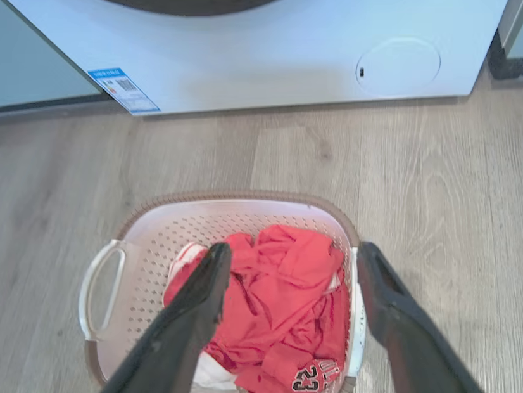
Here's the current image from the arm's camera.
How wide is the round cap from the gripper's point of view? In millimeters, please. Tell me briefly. Maybe 110 millimeters.
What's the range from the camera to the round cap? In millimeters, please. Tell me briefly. It's 425 millimeters away.
